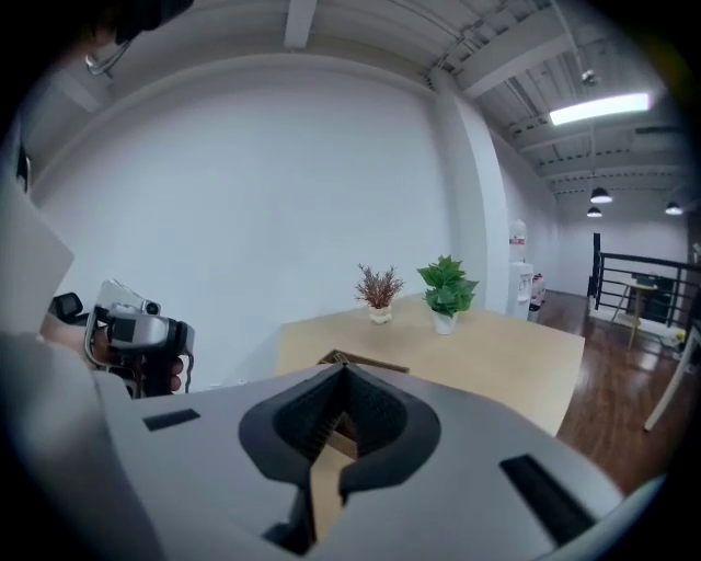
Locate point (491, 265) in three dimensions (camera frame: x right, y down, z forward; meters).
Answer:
(1.168, -0.124, 1.103)

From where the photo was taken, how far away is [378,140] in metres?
0.942

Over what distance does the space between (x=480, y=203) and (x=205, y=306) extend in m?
2.004

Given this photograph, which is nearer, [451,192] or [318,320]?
[318,320]

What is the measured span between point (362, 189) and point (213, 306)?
1.108 meters

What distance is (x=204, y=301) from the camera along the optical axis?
73.5cm

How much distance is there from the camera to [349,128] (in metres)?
0.865

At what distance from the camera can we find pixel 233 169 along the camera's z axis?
694 millimetres

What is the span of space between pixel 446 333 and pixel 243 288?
3.229 ft

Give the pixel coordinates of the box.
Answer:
[362, 363]

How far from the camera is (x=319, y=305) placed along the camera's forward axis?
3.127 feet

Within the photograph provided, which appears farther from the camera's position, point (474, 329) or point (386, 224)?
point (386, 224)

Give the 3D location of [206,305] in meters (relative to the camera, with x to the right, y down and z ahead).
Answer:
(-0.781, 0.134, 0.741)

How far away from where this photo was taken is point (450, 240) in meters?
1.250

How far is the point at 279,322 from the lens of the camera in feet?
2.923

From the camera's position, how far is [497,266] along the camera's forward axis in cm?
114.1

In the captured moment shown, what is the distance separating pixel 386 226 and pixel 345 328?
2.251 ft

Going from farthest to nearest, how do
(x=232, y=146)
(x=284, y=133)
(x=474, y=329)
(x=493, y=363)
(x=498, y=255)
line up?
(x=498, y=255)
(x=284, y=133)
(x=232, y=146)
(x=474, y=329)
(x=493, y=363)
